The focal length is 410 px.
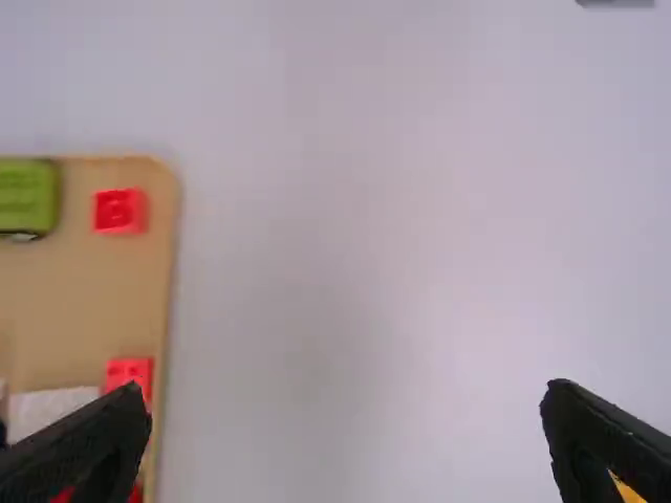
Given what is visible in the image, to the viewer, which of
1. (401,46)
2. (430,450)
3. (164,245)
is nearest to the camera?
(430,450)

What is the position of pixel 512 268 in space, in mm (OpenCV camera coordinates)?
(130, 10, 317)

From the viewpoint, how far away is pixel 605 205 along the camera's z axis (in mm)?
323

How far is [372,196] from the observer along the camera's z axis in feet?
1.083

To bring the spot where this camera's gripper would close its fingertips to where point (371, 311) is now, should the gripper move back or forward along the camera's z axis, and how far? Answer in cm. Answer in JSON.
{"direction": "forward", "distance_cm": 21.9}

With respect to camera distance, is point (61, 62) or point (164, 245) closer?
point (164, 245)

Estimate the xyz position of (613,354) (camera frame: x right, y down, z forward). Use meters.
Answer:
(0.202, 0.074, 0.303)

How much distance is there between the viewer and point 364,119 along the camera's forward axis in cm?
34.2

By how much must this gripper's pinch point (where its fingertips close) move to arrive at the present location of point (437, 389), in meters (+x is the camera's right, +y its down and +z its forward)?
(0.069, 0.065, 0.208)

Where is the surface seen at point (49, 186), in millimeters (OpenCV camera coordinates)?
(-230, -54, 316)

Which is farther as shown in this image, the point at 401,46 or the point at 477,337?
the point at 401,46

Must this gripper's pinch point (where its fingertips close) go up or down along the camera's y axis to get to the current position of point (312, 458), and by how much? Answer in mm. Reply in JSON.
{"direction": "down", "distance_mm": 114}

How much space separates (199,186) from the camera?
1.102 ft

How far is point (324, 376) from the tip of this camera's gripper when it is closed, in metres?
0.220

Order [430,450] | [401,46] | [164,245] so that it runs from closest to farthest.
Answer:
[430,450] → [164,245] → [401,46]

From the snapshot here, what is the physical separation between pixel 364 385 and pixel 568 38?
0.340 metres

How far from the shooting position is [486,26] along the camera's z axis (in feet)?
1.165

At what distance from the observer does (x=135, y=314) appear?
0.316 metres

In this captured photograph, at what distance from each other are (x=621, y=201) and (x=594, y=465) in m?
0.308

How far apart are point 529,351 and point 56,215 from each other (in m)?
0.385

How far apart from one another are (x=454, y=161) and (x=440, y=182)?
2.1 centimetres

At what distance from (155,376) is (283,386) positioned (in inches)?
3.79

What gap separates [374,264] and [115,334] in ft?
0.682

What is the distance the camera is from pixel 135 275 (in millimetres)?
321

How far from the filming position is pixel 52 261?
12.84 inches

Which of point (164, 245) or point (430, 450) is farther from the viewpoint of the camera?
point (164, 245)

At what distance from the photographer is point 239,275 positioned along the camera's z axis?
322mm
